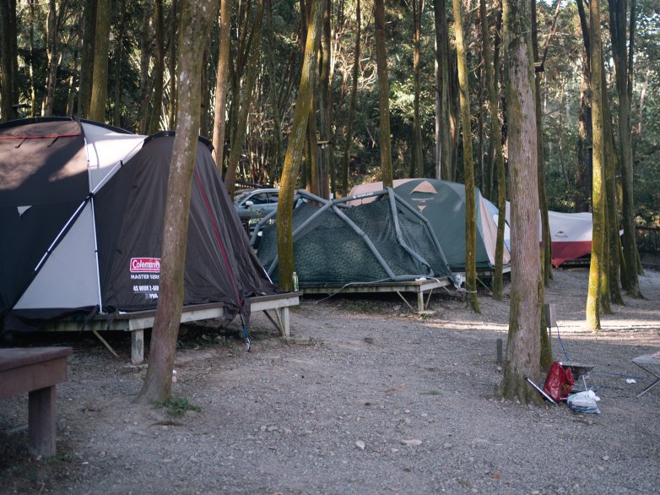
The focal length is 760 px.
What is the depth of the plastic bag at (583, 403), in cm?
750.4
